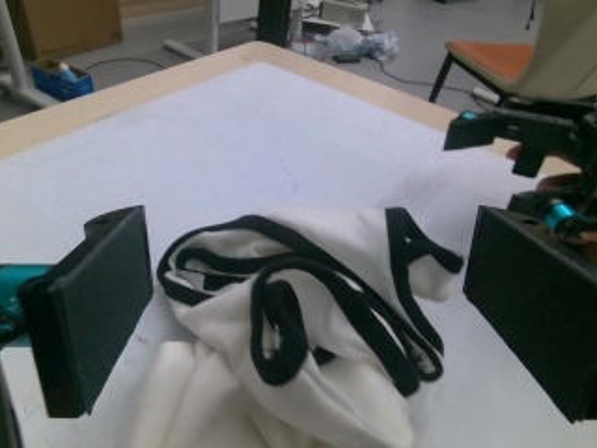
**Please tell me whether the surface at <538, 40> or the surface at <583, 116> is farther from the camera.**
the surface at <538, 40>

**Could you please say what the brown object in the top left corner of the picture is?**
A cardboard box.

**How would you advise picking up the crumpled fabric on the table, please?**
Please pinch a raised fold firmly between the jaws and lift slowly, so that the soft fabric doesn't slip or drag.

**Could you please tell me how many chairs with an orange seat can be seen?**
There is one chair with an orange seat.

